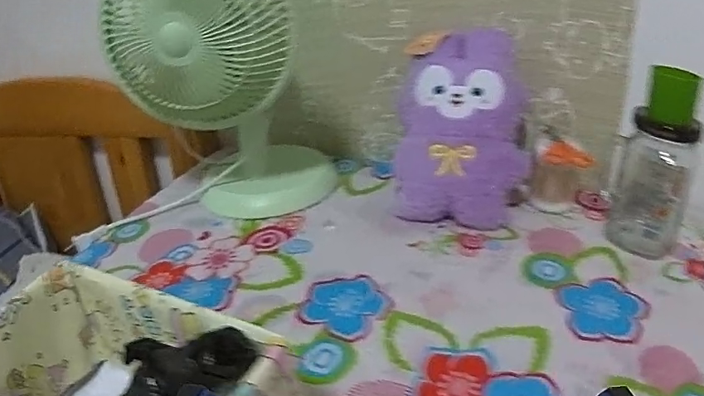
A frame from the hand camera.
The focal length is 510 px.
Q1. Taking horizontal pixel position as a number rising toward the right, does the purple plush toy near (460, 162) score higher than the green lid near (672, 90)?
A: no B: yes
A1. A: no

Q2. Which way would a fan aimed from the green lid near (672, 90) at the purple plush toy near (460, 162) push the air, left or right as seen by the camera?
A: left B: right
A2. A: left

Q3. Would you need to add to the green fan near (193, 4)'s x-coordinate to reach the centre's x?
A: yes B: no
A3. A: yes

Q4. Suppose the image is mirrored top-to-bottom; is the green lid near (672, 90) then positioned higher in it than the green fan near (193, 4)?
A: yes B: no
A4. A: yes

